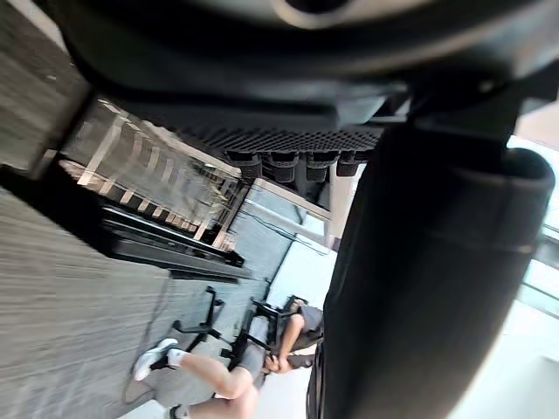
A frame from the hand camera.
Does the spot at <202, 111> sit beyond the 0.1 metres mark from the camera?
no

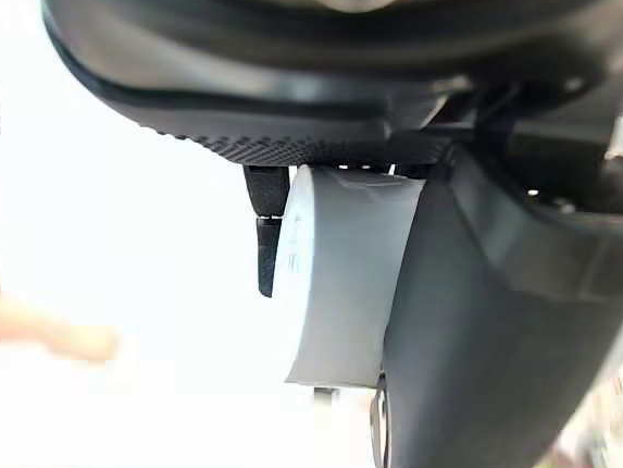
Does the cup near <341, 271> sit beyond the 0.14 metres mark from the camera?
no

